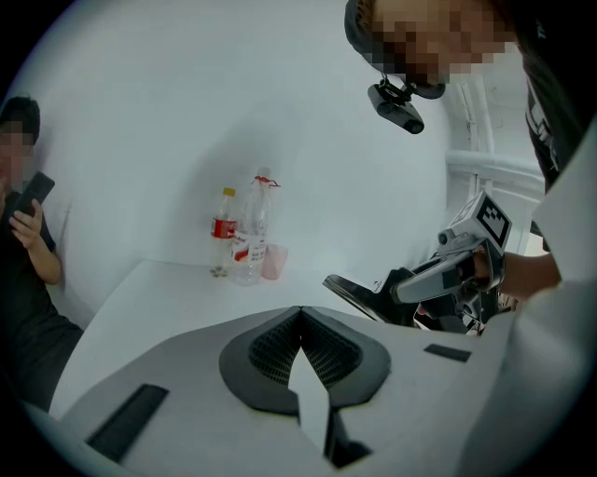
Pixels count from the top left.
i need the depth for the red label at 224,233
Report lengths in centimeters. Close to 32.6 cm.
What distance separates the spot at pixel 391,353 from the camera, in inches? I'd estimate 1.6 in.
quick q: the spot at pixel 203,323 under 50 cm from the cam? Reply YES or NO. YES.
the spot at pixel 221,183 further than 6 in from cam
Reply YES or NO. YES.
